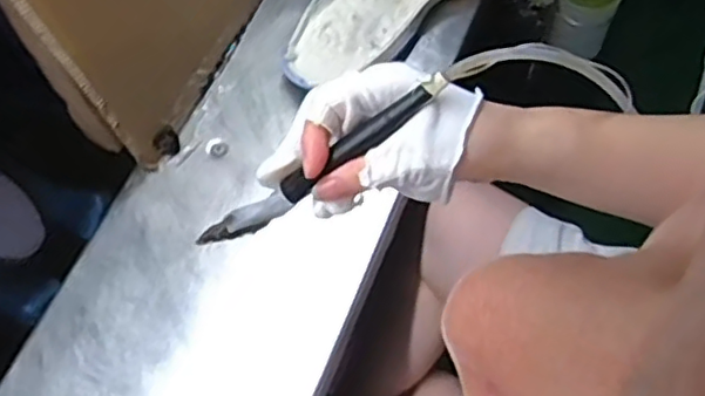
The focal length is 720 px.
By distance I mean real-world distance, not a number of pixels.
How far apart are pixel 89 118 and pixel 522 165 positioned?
0.384 m

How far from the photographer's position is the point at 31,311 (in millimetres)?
687

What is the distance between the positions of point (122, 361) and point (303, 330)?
14.7 centimetres

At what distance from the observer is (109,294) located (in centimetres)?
64.3

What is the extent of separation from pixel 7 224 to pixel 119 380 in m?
0.211

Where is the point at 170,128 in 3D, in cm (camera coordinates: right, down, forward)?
(-16.5, -6.4, 68.2)

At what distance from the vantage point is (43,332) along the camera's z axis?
0.631 m

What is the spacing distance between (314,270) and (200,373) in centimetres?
12.4

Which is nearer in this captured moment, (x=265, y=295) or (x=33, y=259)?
(x=265, y=295)

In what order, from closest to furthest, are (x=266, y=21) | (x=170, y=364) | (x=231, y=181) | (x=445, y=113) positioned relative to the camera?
(x=445, y=113), (x=170, y=364), (x=231, y=181), (x=266, y=21)

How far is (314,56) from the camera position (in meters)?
0.711

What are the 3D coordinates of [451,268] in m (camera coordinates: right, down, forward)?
(0.101, 0.072, 0.732)

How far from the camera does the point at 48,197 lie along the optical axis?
740mm

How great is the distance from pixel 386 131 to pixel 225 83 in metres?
0.382

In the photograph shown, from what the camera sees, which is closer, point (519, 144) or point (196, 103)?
point (519, 144)

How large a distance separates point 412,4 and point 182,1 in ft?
0.739

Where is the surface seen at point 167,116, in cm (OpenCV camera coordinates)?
(-17.0, -7.6, 68.9)

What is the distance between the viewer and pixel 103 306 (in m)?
0.638

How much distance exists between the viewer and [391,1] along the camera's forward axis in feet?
2.465

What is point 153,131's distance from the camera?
2.174 ft

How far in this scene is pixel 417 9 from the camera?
730 mm

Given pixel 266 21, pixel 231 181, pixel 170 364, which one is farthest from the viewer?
pixel 266 21

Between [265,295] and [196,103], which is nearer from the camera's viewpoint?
[265,295]
